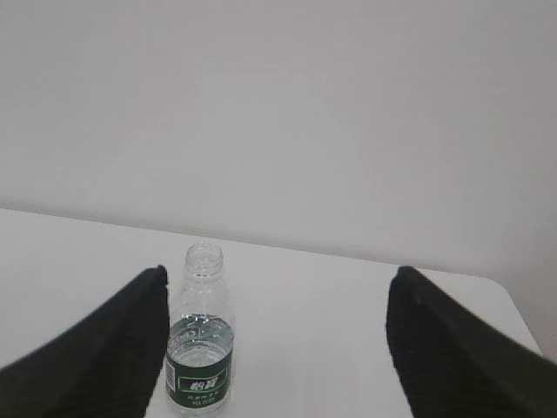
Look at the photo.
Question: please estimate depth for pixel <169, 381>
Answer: 38 cm

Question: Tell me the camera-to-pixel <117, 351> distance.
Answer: 9 cm

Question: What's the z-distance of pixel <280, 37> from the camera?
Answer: 51 cm

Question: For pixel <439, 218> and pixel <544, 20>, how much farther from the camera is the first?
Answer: 14 cm

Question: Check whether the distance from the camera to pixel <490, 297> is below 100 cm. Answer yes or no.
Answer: yes

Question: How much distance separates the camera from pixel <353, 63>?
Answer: 52 cm

